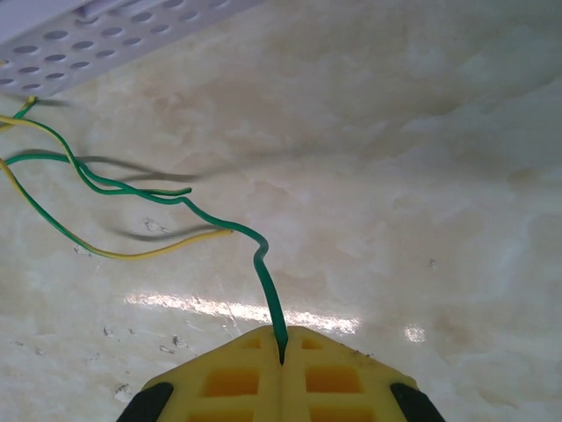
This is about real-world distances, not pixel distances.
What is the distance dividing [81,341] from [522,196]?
0.266 meters

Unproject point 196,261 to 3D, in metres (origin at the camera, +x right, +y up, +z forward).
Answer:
(-0.048, -0.027, 0.197)

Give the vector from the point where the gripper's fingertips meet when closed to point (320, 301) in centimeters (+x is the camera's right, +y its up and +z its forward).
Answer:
(2.1, -1.2, 9.5)

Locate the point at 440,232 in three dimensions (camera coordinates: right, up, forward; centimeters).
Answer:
(8.0, -0.9, 17.2)

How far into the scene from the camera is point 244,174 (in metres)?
0.184

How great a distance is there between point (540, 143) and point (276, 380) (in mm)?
166

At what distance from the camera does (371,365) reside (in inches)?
2.75

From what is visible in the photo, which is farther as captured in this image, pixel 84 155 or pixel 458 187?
pixel 84 155

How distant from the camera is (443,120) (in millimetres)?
164

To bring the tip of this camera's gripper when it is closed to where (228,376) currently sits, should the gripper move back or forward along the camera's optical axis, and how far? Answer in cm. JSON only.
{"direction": "back", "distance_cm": 2.1}

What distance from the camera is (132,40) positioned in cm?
15.7

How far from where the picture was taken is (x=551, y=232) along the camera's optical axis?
16.4 cm

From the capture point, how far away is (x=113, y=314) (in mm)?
212

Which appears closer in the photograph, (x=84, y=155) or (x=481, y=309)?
(x=481, y=309)

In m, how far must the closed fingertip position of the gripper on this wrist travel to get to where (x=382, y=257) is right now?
0.101

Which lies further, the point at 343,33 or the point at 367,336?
the point at 367,336

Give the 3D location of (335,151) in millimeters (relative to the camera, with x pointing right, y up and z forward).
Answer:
(27, 32, 175)

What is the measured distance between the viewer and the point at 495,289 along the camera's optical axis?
0.172 metres

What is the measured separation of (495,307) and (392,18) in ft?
0.494

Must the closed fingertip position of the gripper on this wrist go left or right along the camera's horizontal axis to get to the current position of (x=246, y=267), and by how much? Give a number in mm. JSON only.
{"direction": "left", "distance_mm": 20}

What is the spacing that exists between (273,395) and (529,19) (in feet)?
0.611

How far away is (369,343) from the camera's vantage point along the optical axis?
188 mm

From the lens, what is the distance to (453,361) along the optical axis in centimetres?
18.2

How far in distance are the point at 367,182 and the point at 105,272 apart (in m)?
0.162

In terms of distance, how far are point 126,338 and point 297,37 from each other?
199 millimetres
